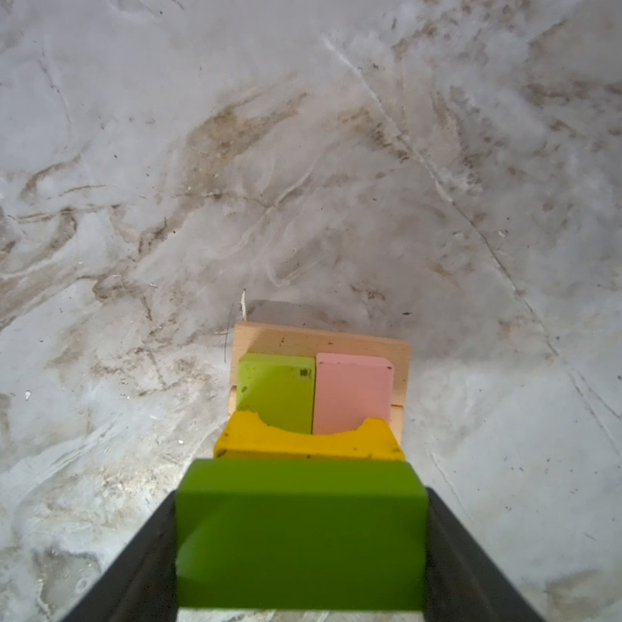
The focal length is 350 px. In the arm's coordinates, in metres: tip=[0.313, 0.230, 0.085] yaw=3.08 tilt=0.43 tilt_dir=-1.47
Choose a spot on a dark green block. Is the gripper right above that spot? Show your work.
Dark green block: pixel (298, 502)
Spot straight below the gripper: (297, 507)
Offset right in the picture ≈ 0.001 m
Offset up in the picture ≈ 0.009 m
Picture right, in the arm's axes = (cos(yaw), sin(yaw)) = (cos(3.08), sin(3.08)) = (-0.998, 0.062)
Picture up, in the arm's axes = (-sin(yaw), cos(yaw)) = (-0.062, -0.998)
Move = offset right · picture right + offset up · picture up = 0.001 · (-0.998, 0.062) + 0.009 · (-0.062, -0.998) = (-0.002, -0.009) m
New position = tip + move = (0.313, 0.230) + (-0.002, -0.009) = (0.311, 0.221) m
Distance to move = √((-0.002)² + (-0.009)²) = 0.009 m
Lined up (within 0.02 m)? 0.009 < 0.02, so yes
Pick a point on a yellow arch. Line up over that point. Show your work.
Yellow arch: pixel (307, 444)
Spot straight below the gripper: (297, 507)
Offset right in the picture ≈ 0.002 m
Offset up in the picture ≈ 0.010 m
Picture right, in the arm's axes = (cos(yaw), sin(yaw)) = (cos(3.08), sin(3.08)) = (-0.998, 0.062)
Picture up, in the arm's axes = (-sin(yaw), cos(yaw)) = (-0.062, -0.998)
Move = offset right · picture right + offset up · picture up = 0.002 · (-0.998, 0.062) + 0.010 · (-0.062, -0.998) = (-0.003, -0.010) m
New position = tip + move = (0.313, 0.230) + (-0.003, -0.010) = (0.310, 0.220) m
Distance to move = √((-0.003)² + (-0.010)²) = 0.010 m
Already lined up (within 0.02 m)? 0.010 < 0.02, so yes
